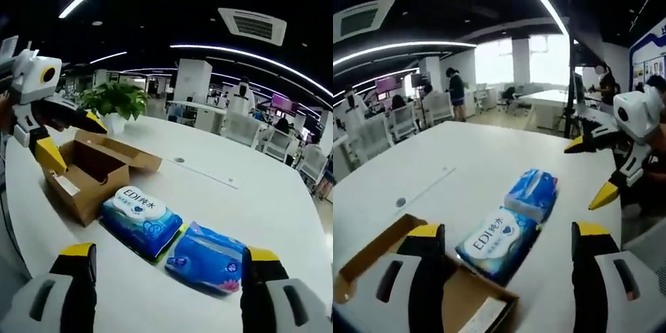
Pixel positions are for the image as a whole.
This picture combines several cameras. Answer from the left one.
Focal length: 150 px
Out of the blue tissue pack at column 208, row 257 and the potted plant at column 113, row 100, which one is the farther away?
potted plant
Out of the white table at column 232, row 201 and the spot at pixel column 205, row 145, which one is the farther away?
spot at pixel column 205, row 145
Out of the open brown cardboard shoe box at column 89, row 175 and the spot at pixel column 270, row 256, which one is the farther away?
open brown cardboard shoe box at column 89, row 175
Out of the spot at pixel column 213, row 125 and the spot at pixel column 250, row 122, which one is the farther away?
spot at pixel column 213, row 125
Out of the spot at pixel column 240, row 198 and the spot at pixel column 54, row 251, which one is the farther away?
spot at pixel column 240, row 198
